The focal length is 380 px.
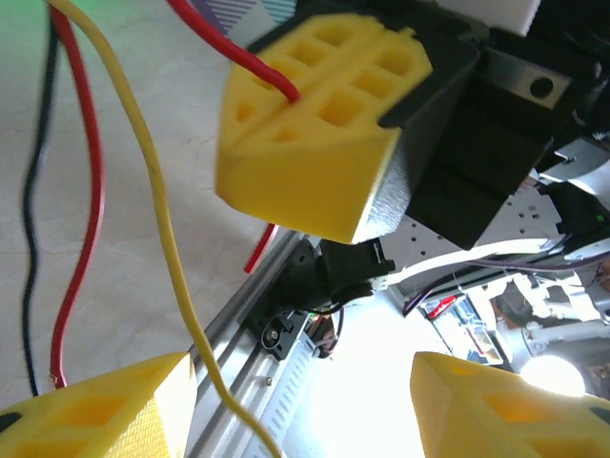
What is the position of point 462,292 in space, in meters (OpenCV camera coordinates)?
(0.324, 0.123, 0.740)

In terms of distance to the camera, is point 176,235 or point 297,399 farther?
point 297,399

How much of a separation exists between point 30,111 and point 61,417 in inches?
14.05

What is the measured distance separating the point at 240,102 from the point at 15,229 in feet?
0.928

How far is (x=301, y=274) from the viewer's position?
0.473 metres

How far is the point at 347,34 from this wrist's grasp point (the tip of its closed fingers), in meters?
0.091

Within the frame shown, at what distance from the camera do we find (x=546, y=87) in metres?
0.111

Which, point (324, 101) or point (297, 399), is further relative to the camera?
point (297, 399)

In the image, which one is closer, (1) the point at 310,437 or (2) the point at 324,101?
(2) the point at 324,101

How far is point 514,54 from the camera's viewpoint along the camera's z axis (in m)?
0.113

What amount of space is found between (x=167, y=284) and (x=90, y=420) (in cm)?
30.9

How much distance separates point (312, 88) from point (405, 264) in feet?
1.158

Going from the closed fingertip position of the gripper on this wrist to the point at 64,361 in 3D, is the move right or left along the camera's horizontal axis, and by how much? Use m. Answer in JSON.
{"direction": "left", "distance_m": 0.175}

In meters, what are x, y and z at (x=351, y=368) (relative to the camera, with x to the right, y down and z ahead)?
(0.078, 0.208, 0.561)

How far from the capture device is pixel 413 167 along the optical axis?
105 mm

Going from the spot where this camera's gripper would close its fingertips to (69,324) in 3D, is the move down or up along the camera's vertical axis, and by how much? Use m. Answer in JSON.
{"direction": "down", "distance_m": 0.038}

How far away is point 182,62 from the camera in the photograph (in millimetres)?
530

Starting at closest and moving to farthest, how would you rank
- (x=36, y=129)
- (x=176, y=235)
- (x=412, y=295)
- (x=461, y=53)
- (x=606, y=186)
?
(x=461, y=53)
(x=606, y=186)
(x=36, y=129)
(x=176, y=235)
(x=412, y=295)

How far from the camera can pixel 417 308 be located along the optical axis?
84.5cm

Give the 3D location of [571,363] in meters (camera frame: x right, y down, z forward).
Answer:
(0.770, 0.376, 1.049)

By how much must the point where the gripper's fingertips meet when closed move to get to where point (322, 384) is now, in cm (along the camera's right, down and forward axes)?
(3.0, 16.9, 40.3)

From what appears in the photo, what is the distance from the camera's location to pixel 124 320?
12.65 inches

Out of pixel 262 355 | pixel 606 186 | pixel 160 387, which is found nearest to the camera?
pixel 160 387

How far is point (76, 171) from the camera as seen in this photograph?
1.120ft

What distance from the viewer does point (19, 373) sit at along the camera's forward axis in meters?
0.251

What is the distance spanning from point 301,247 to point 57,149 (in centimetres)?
33.4
